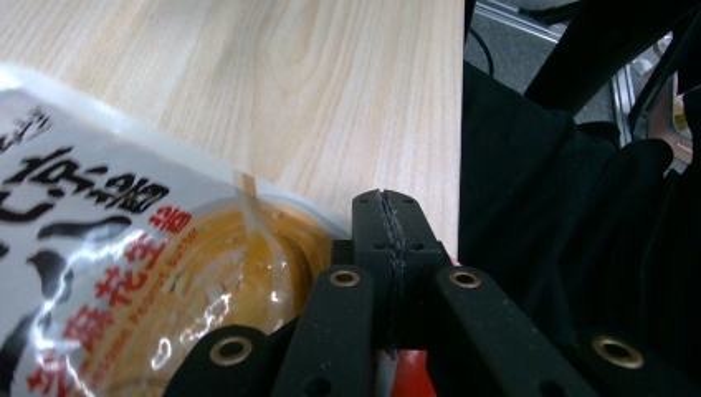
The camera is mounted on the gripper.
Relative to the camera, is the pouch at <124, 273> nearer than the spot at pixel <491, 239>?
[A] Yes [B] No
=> [A] Yes
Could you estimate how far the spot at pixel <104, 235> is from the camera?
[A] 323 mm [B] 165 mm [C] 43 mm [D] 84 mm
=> [D] 84 mm
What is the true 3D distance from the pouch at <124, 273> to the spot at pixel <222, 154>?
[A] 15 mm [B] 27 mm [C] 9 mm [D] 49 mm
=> [D] 49 mm
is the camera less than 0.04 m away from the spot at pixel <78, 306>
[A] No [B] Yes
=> [A] No
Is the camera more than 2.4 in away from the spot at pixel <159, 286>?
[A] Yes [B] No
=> [A] Yes
